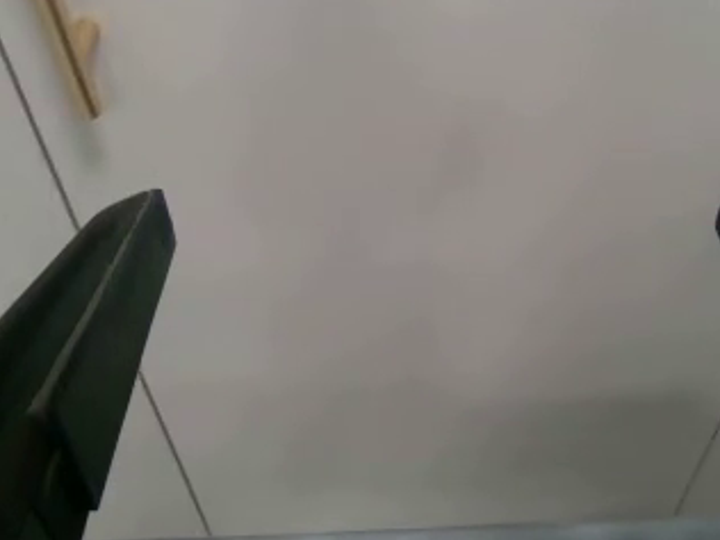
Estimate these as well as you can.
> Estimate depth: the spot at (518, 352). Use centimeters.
around 43.9 cm
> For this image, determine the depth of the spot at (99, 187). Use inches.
around 13.2 in
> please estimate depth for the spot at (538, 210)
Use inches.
around 13.8 in
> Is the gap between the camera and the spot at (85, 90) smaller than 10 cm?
nope
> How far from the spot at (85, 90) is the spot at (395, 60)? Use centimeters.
around 12.3 cm
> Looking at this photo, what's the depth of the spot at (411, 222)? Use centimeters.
around 35.5 cm
